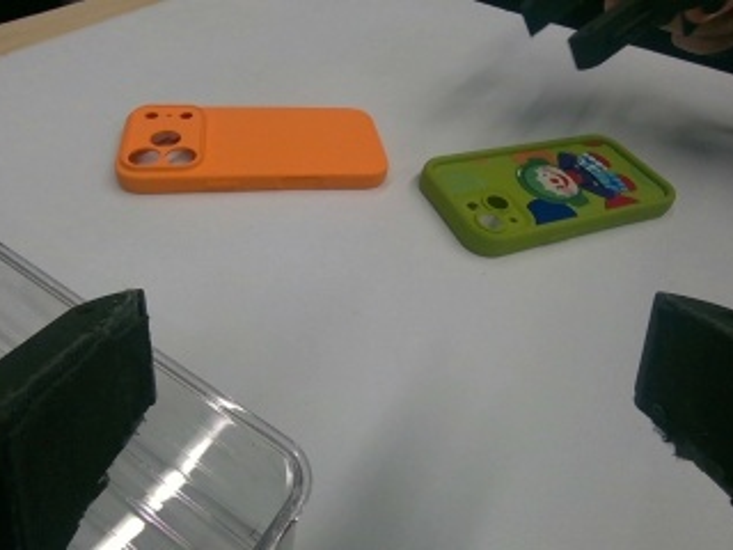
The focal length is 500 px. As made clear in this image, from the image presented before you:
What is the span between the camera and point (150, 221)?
25.1 cm

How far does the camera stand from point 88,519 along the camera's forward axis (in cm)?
15.6

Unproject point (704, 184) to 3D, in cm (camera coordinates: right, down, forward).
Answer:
(23.2, -6.2, 34.6)

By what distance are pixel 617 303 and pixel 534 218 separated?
61mm

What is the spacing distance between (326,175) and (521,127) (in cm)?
16.9

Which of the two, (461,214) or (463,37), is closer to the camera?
(461,214)

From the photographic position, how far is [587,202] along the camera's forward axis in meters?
0.294

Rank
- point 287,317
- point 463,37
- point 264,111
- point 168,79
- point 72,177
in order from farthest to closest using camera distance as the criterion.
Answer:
1. point 463,37
2. point 168,79
3. point 264,111
4. point 72,177
5. point 287,317

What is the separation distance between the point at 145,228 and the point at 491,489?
0.652 feet

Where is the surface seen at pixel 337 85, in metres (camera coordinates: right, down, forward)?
(-0.022, -0.142, 0.373)

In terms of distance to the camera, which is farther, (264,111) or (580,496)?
(264,111)

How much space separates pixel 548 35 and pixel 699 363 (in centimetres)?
50.7

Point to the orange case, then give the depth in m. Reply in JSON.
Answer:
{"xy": [248, 147], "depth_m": 0.287}

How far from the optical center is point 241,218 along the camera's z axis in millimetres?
261

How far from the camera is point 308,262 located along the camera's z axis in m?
0.247

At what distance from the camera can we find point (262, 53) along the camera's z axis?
1.292 ft

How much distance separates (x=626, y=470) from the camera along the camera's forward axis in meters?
0.196

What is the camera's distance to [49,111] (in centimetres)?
30.7

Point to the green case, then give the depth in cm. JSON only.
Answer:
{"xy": [548, 193], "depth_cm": 29.5}
